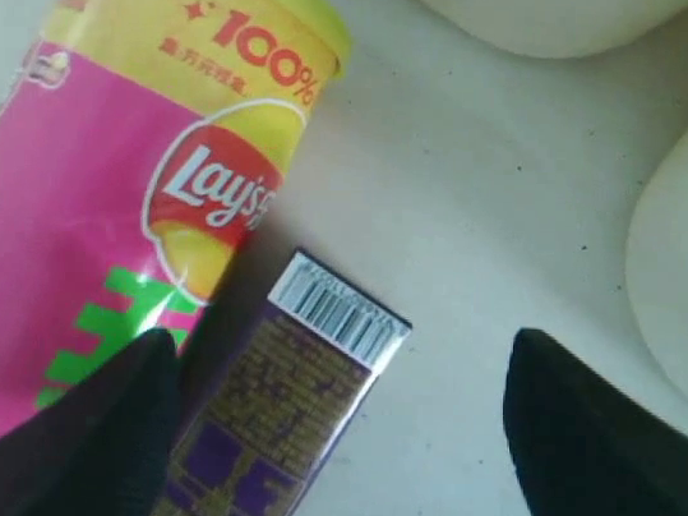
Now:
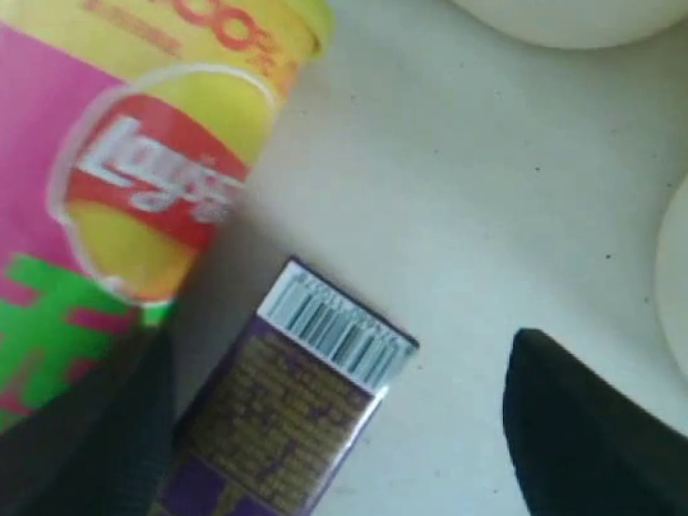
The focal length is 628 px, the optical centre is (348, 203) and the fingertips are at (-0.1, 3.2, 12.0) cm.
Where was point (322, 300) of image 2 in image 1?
[326, 287]
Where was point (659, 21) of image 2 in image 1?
[637, 30]
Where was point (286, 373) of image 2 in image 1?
[294, 351]
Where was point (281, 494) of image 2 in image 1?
[291, 458]
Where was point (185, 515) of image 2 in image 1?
[206, 478]
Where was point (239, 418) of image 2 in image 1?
[252, 391]
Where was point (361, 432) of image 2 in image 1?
[360, 403]
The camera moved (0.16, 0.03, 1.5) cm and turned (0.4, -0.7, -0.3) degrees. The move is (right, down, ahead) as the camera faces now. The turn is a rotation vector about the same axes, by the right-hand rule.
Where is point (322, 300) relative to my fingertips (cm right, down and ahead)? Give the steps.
Match in image 1: (326, 287)
Lens distortion: small
With the camera's turn undone = (326, 287) rotated by (-0.4, 0.7, 0.3) degrees = (333, 291)
Shift in x = 333 - 322 = 11 px
Pixels from centre = 333 - 348 = -15 px
Depth = (focal length · move right - pixels from centre · move ahead) / shift = (628 · 0.16 - (-15) · 1.5) / 11 = (100.48 - (-22.5)) / 11 = 122.98 / 11 = 11.2 cm
Right of the camera = (x - centre x) · depth / focal length = (322 - 348) · 11.2 / 628 = -0.5 cm
Down from the camera = (y - centre y) · depth / focal length = (300 - 203) · 11.2 / 628 = 1.7 cm
Offset = (right, down, depth) - fingertips = (-0.5, 1.7, 11.2) - (-0.1, 3.2, 12.0) = (-0.4, -1.5, -0.8) cm
Between the fingers? maybe
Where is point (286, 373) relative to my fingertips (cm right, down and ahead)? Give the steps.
Match in image 1: (294, 351)
Lens distortion: small
With the camera's turn undone = (294, 351) rotated by (-0.4, 0.7, 0.3) degrees = (301, 355)
Shift in y = 355 - 373 = -18 px
Pixels from centre = 355 - 203 = 152 px
Depth = (focal length · move down - pixels from centre · move ahead) / shift = (628 · 0.03 - 152 · 1.5) / (-18) = (18.84 - 228) / (-18) = -209.16 / (-18) = 11.6 cm
Right of the camera = (x - centre x) · depth / focal length = (286 - 348) · 11.6 / 628 = -1.1 cm
Down from the camera = (y - centre y) · depth / focal length = (373 - 203) · 11.6 / 628 = 3.1 cm
Offset = (right, down, depth) - fingertips = (-1.1, 3.1, 11.6) - (-0.1, 3.2, 12.0) = (-1.0, -0.1, -0.4) cm
Between the fingers? yes
